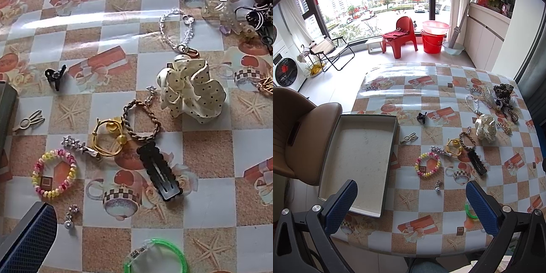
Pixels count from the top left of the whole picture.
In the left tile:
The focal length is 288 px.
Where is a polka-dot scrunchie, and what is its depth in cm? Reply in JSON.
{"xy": [191, 89], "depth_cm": 36.8}
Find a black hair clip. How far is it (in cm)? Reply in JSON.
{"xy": [161, 171], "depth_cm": 36.3}
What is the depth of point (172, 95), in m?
0.364
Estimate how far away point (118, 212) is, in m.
0.351
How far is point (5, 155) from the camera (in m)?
0.385
